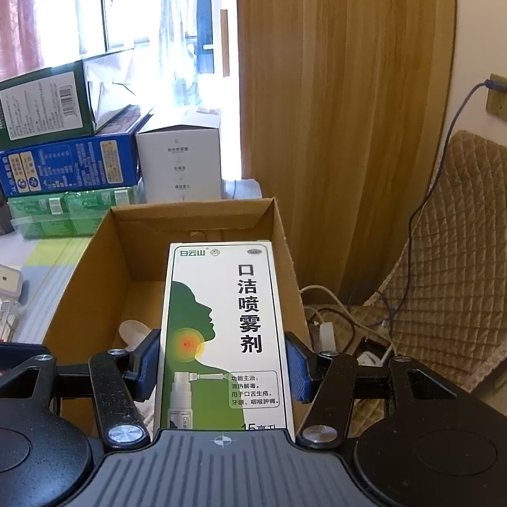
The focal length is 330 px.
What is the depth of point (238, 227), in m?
0.413
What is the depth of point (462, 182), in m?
0.525
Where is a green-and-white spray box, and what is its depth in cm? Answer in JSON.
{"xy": [222, 375], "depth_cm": 11.7}
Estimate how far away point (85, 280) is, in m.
0.326
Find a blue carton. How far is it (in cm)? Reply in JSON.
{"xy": [101, 160], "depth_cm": 48.7}
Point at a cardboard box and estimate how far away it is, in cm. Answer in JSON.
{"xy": [179, 140], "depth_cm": 48.3}
